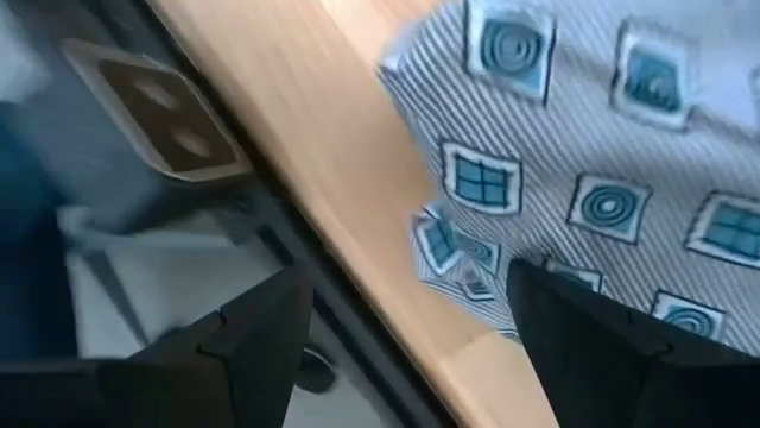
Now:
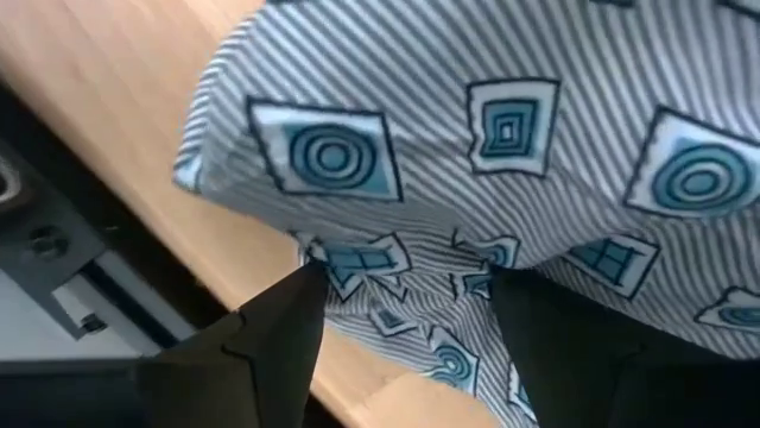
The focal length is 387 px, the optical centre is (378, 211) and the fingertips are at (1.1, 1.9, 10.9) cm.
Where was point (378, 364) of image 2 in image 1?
[467, 320]
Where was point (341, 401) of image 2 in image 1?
[434, 355]
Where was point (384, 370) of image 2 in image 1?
[471, 327]
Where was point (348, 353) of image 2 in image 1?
[444, 309]
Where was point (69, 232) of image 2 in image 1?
[258, 202]
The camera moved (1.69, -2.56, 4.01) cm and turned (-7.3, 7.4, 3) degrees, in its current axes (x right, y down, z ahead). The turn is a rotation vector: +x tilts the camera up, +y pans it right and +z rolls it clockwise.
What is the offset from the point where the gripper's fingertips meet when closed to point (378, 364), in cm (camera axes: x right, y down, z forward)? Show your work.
In image 1: (467, 320)
Lens distortion: small
Without the rotation = (467, 320) rotated by (7.3, -7.4, -3) degrees = (418, 263)
Shift in y = 263 − 364 = -101 px
Pixels from centre = 263 − 211 = 52 px
Depth = (focal length × move down − pixels from centre × move ahead) / shift = (387 × (-2.56) − 52 × 4.01) / (-101) = (-990.72 − 208.52) / (-101) = -1199.24 / (-101) = 11.9 cm
Right of the camera = (x − centre x) × depth / focal length = (378 − 378) × 11.9 / 387 = 0.0 cm
Down from the camera = (y − centre y) × depth / focal length = (364 − 211) × 11.9 / 387 = 4.7 cm
Offset = (right, down, depth) − fingertips = (0.0, 4.7, 11.9) − (1.1, 1.9, 10.9) = (-1.1, 2.8, 1.0) cm
Would closing now pinch that exact spot? no
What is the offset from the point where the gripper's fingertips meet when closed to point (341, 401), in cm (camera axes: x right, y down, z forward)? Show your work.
In image 1: (434, 355)
Lens distortion: small
Without the rotation = (434, 355) rotated by (7.3, -7.4, -3) degrees = (388, 298)
Shift in y = 298 − 401 = -103 px
Pixels from centre = 298 − 211 = 87 px
Depth = (focal length × move down − pixels from centre × move ahead) / shift = (387 × (-2.56) − 87 × 4.01) / (-103) = (-990.72 − 348.87) / (-103) = -1339.59 / (-103) = 13.0 cm
Right of the camera = (x − centre x) × depth / focal length = (341 − 378) × 13.0 / 387 = -1.2 cm
Down from the camera = (y − centre y) × depth / focal length = (401 − 211) × 13.0 / 387 = 6.4 cm
Offset = (right, down, depth) − fingertips = (-1.2, 6.4, 13.0) − (1.1, 1.9, 10.9) = (-2.3, 4.5, 2.1) cm
Would closing now pinch that exact spot? no
